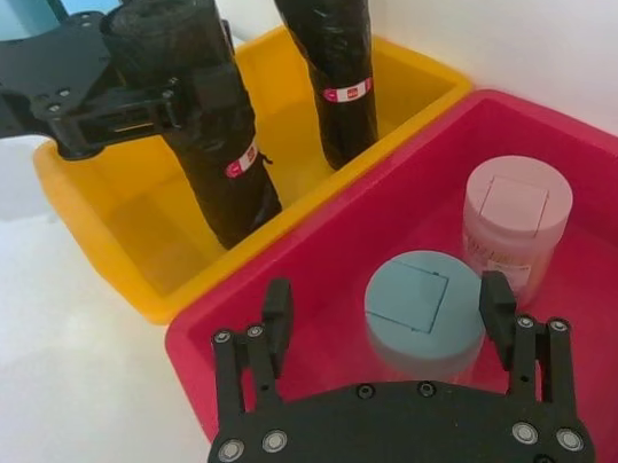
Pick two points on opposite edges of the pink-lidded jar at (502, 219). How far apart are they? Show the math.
True size ≈ 4.8 cm
Endpoints: (465, 202), (558, 244)
Size in pixels = √((558 - 465)² + (244 - 202)²) = 102 px
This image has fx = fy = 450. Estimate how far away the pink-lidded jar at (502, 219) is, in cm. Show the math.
Depth = focal length · true size / size in pixels = 450 · 4.8 / 102 = 21.2 cm
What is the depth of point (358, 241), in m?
0.259
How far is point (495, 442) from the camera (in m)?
0.095
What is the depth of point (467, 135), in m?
0.294
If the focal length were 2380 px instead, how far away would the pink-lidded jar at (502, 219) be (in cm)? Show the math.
Depth = focal length · true size / size in pixels = 2380 · 4.8 / 102 = 112.0 cm
